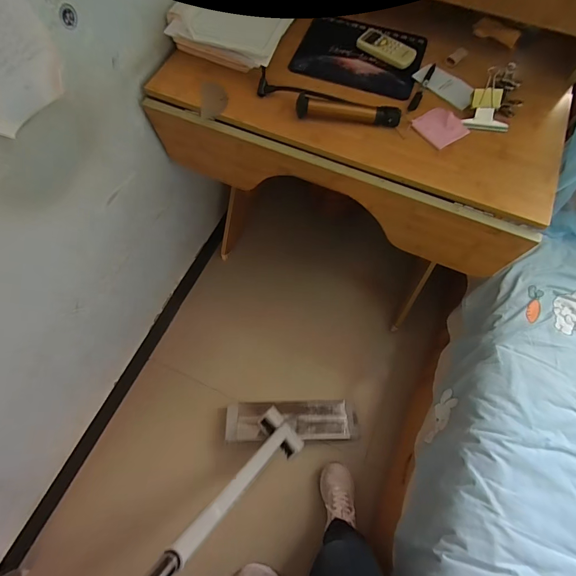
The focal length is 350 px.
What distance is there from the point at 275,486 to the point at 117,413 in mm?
564

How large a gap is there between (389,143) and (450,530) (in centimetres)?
74.3

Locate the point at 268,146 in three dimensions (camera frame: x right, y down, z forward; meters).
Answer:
(-0.038, -0.275, 0.687)

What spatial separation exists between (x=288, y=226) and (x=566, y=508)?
1129 mm

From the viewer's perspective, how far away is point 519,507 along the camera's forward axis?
66.7 centimetres

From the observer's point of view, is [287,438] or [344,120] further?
[287,438]

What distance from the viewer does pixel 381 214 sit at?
0.72 m

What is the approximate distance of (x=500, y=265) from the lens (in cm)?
70.5

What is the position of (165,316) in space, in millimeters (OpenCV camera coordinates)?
(-427, 98, 1228)

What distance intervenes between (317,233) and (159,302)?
2.161ft

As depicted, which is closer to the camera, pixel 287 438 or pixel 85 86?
pixel 85 86

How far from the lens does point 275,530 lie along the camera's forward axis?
104.6 centimetres

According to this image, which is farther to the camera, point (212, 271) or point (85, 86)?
point (212, 271)

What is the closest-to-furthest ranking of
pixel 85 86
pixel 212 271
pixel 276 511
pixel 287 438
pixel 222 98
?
pixel 85 86 < pixel 222 98 < pixel 287 438 < pixel 276 511 < pixel 212 271

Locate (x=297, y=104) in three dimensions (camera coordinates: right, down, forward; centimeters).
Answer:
(1.8, -34.5, 66.2)

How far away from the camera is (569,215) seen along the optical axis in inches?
34.43

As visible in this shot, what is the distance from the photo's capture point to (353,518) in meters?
0.99

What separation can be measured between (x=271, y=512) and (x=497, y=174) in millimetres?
1065

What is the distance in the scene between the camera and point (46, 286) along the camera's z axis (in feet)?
2.22

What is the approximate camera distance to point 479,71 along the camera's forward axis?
71.8cm

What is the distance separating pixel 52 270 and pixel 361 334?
106.2cm

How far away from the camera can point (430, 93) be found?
2.324ft

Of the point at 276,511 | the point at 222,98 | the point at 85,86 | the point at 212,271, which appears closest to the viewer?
the point at 85,86
